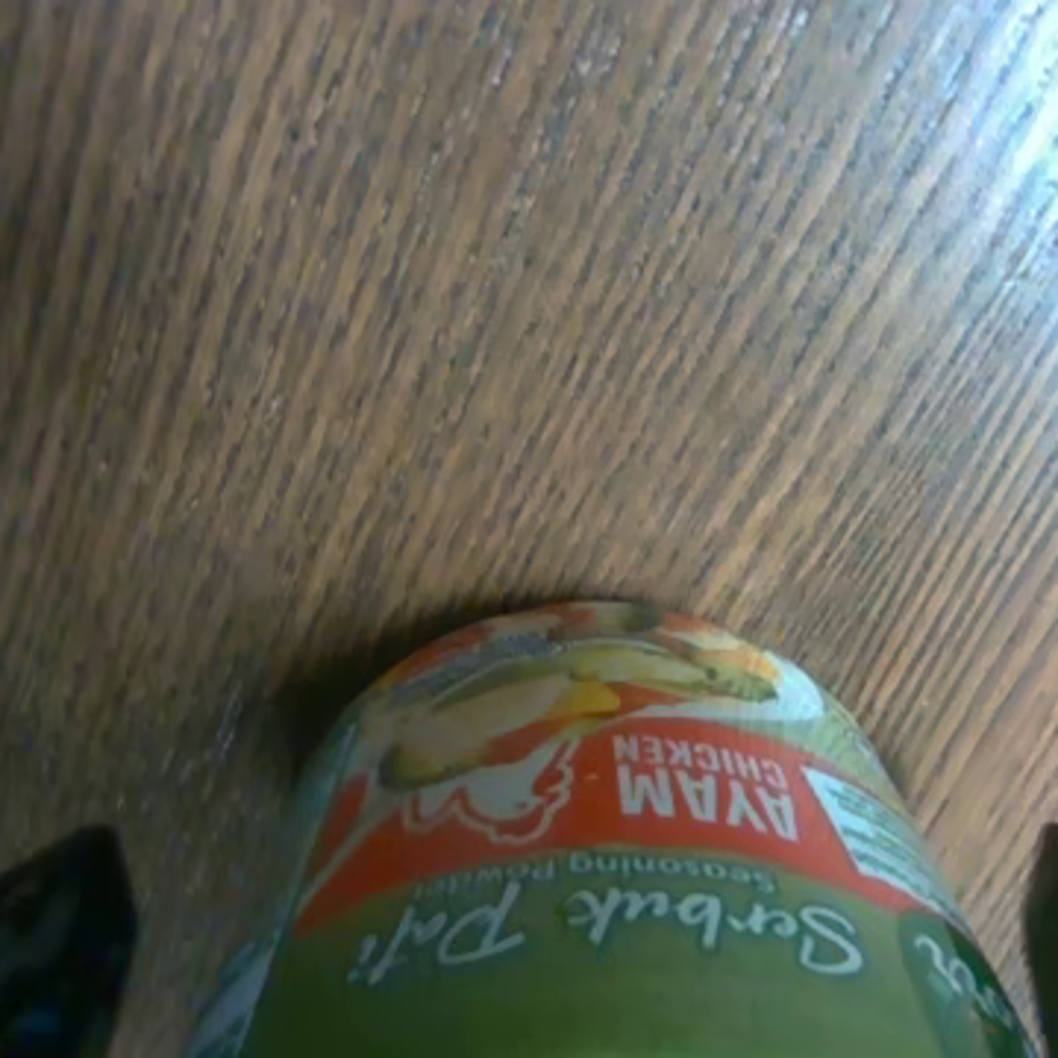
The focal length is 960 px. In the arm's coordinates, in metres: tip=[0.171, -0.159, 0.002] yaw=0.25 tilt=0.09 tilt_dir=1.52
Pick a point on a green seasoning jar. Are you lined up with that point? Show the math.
Green seasoning jar: pixel (627, 853)
Going straight down, the gripper lands at: (584, 788)
Gap right in the image: about 0.002 m
Gap up in the image: about 0.026 m, after correcting for the viewing angle (in raw pixels, the point is below the landing spot)
Image right, in the arm's axes = (cos(yaw), sin(yaw)) = (cos(0.25), sin(0.25)) = (0.969, 0.247)
Image up, in the arm's axes = (-sin(yaw), cos(yaw)) = (-0.247, 0.969)
Move = gap right * image right + gap up * image up = 0.002 * (0.969, 0.247) + 0.026 * (-0.247, 0.969) = (-0.004, 0.026) m
Goal = tip + move = (0.171, -0.159) + (-0.004, 0.026) = (0.167, -0.133) m
Length of the move = sqrt((-0.004)^2 + 0.026^2) = 0.026 m
Lined up (within 0.02 m)? 0.026 >= 0.02, so no
